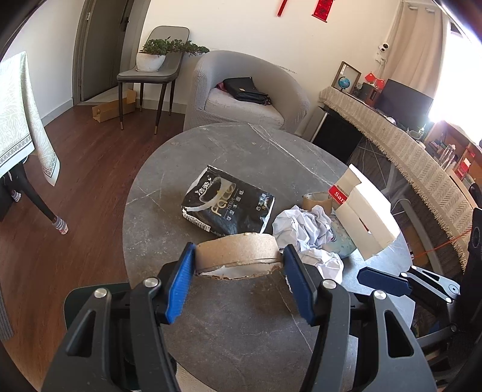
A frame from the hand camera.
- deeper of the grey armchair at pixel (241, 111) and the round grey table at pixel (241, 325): The grey armchair
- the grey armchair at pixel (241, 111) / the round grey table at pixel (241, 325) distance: 102 cm
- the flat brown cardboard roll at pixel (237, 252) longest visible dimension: 5 cm
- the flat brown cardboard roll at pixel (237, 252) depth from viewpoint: 10 cm
